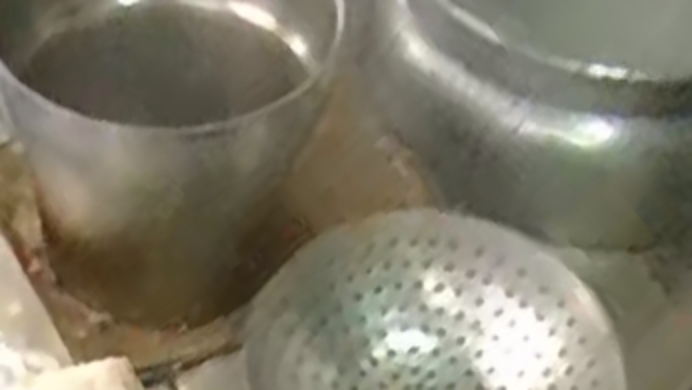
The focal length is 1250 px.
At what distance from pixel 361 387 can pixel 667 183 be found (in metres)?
0.31

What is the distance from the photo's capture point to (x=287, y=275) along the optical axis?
82.4 cm

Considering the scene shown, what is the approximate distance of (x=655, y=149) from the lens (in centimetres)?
97.6

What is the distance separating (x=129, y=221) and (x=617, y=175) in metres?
0.39

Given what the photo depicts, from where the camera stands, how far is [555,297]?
821 mm

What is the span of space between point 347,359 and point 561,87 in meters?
0.28

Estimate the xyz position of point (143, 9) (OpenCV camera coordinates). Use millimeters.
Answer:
(-140, -129, 865)

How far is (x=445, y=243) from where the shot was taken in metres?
0.85

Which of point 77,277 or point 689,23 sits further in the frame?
point 689,23

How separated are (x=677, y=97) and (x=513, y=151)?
0.399 feet

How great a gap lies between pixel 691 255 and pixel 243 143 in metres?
0.41

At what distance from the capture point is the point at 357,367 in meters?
0.82

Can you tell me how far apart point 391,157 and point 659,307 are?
0.24 m

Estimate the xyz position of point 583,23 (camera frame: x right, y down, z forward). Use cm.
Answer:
(17.6, -12.8, 98.1)

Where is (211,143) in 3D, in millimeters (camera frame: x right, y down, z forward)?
(-81, -32, 756)

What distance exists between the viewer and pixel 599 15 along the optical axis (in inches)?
38.50

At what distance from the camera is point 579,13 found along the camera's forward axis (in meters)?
0.98

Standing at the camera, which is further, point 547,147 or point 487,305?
point 547,147

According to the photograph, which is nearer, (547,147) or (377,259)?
(377,259)

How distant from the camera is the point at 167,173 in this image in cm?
77.7

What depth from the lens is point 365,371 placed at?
822mm
